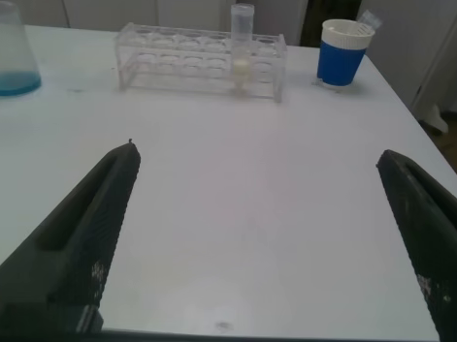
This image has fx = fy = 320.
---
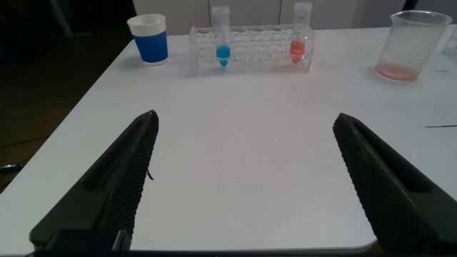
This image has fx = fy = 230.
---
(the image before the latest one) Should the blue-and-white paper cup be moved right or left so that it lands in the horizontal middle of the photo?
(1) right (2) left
2
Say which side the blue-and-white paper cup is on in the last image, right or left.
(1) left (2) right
1
